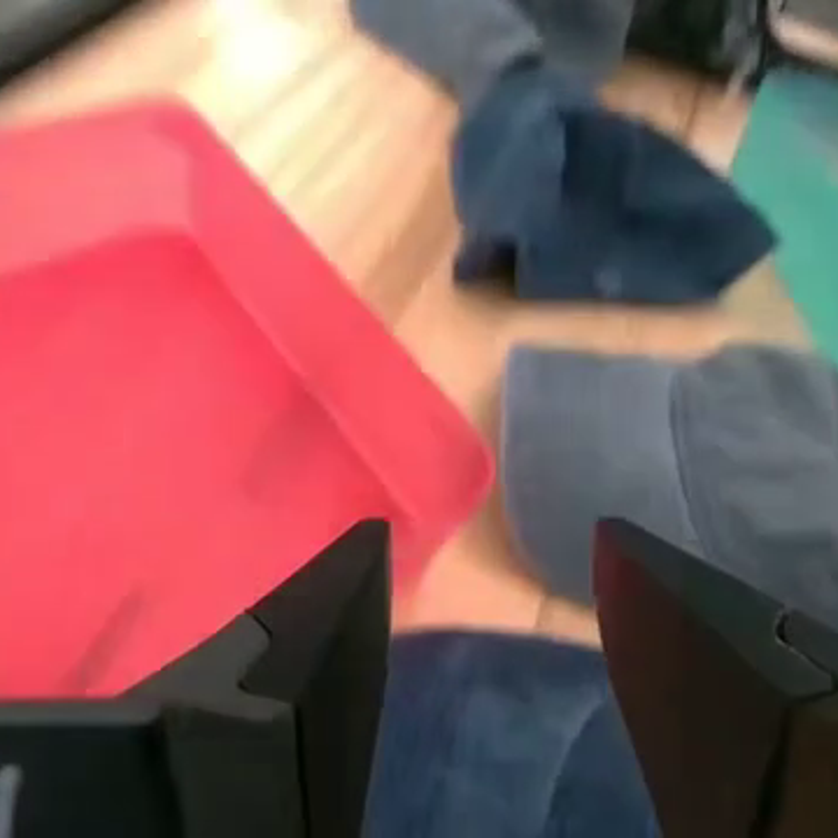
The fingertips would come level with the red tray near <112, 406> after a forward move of 20.8 cm.
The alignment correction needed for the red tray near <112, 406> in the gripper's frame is 14.5 cm left and 4.6 cm down.
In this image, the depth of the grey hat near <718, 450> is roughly 33.5 cm.
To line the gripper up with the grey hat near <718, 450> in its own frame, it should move 11.8 cm right and 6.9 cm down.
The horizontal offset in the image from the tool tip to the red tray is 14.5 cm left.
